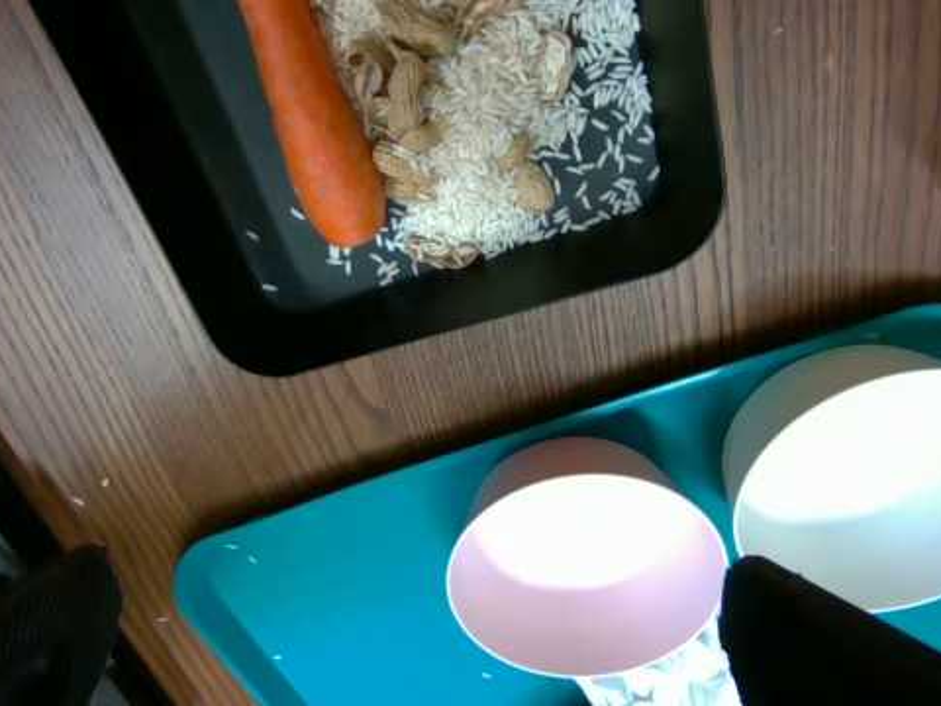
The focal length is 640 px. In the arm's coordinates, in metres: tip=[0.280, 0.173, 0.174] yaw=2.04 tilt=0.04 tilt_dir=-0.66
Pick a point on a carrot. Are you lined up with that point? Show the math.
Carrot: at (326, 148)
Spot straight below the gripper: (435, 238)
Offset right in the picture ≈ -0.037 m
Offset up in the picture ≈ 0.037 m
Picture right, in the arm's axes = (cos(yaw), sin(yaw)) = (cos(2.04), sin(2.04)) = (-0.452, 0.892)
Picture up, in the arm's axes = (-sin(yaw), cos(yaw)) = (-0.892, -0.452)
Move = offset right × picture right + offset up × picture up = -0.037 × (-0.452, 0.892) + 0.037 × (-0.892, -0.452) = (-0.016, -0.050) m
Target = tip + move = (0.280, 0.173) + (-0.016, -0.050) = (0.264, 0.123) m
Length of the move = √((-0.016)² + (-0.050)²) = 0.052 m
Lined up (within 0.02 m)? 0.052 ≥ 0.02, so no
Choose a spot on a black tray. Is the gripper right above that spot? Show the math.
Black tray: at (173, 104)
Spot straight below the gripper: (435, 238)
Offset right in the picture ≈ -0.098 m
Offset up in the picture ≈ 0.048 m
Picture right, in the arm's axes = (cos(yaw), sin(yaw)) = (cos(2.04), sin(2.04)) = (-0.452, 0.892)
Picture up, in the arm's axes = (-sin(yaw), cos(yaw)) = (-0.892, -0.452)
Move = offset right × picture right + offset up × picture up = -0.098 × (-0.452, 0.892) + 0.048 × (-0.892, -0.452) = (0.001, -0.109) m
Target = tip + move = (0.280, 0.173) + (0.001, -0.109) = (0.281, 0.064) m
Length of the move = √(0.001² + (-0.109)²) = 0.109 m
Lined up (within 0.02 m)? 0.109 ≥ 0.02, so no
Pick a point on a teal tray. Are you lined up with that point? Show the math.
Teal tray: at (308, 587)
Spot straight below the gripper: (435, 238)
Offset right in the picture ≈ -0.066 m
Offset up in the picture ≈ -0.200 m
Picture right, in the arm's axes = (cos(yaw), sin(yaw)) = (cos(2.04), sin(2.04)) = (-0.452, 0.892)
Picture up, in the arm's axes = (-sin(yaw), cos(yaw)) = (-0.892, -0.452)
Move = offset right × picture right + offset up × picture up = -0.066 × (-0.452, 0.892) + (-0.200) × (-0.892, -0.452) = (0.208, 0.032) m
Target = tip + move = (0.280, 0.173) + (0.208, 0.032) = (0.488, 0.205) m
Length of the move = √(0.208² + 0.032²) = 0.210 m
Lined up (within 0.02 m)? 0.210 ≥ 0.02, so no
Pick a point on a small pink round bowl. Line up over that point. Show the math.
Small pink round bowl: at (587, 567)
Spot straight below the gripper: (435, 238)
Offset right in the picture ≈ 0.081 m
Offset up in the picture ≈ -0.169 m
Picture right, in the arm's axes = (cos(yaw), sin(yaw)) = (cos(2.04), sin(2.04)) = (-0.452, 0.892)
Picture up, in the arm's axes = (-sin(yaw), cos(yaw)) = (-0.892, -0.452)
Move = offset right × picture right + offset up × picture up = 0.081 × (-0.452, 0.892) + (-0.169) × (-0.892, -0.452) = (0.114, 0.149) m
Target = tip + move = (0.280, 0.173) + (0.114, 0.149) = (0.394, 0.322) m
Length of the move = √(0.114² + 0.149²) = 0.188 m
Already lined up (within 0.02 m)? 0.188 ≥ 0.02, so no
